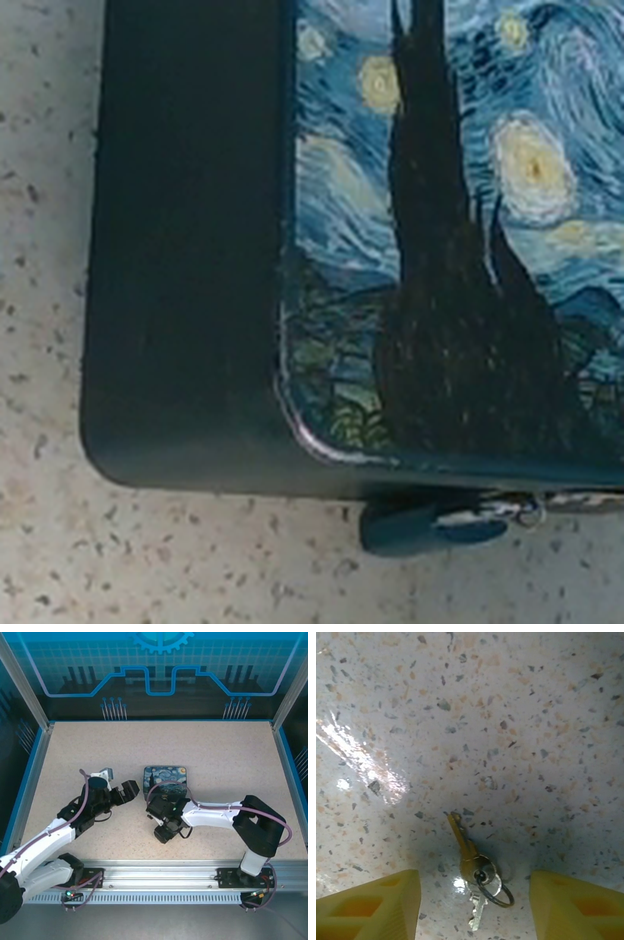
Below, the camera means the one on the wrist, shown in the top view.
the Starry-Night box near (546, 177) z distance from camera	242 millimeters
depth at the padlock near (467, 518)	269 millimeters
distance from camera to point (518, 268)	232 millimeters
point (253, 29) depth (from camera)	217 millimeters
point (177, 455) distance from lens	228 millimeters
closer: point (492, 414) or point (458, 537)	point (492, 414)
